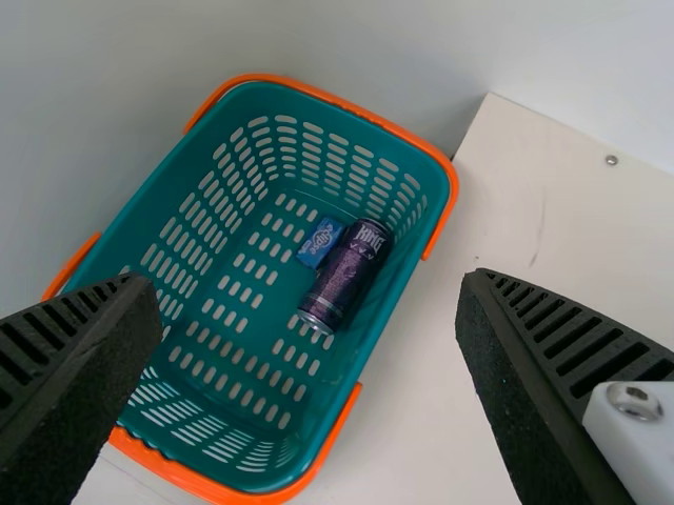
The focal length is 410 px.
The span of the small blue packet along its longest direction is 7.9 cm.
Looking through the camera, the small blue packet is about 57.4 cm away.
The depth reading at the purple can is 52.6 cm.
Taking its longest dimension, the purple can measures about 16.0 cm.
